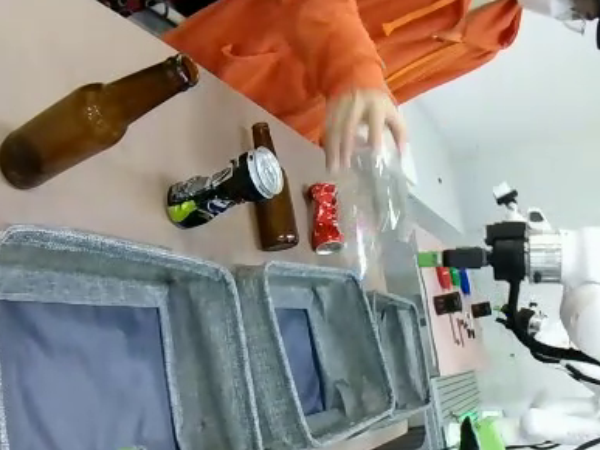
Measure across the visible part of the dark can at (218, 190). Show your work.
Actual size ~ 13.6 cm
Opposite edges: (168, 210), (279, 167)
Size in the image = sqrt((279 - 168)**2 + (210 - 167)**2) = 119 px
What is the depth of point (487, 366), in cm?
342.7
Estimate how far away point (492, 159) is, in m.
3.469
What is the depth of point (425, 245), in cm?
227.2
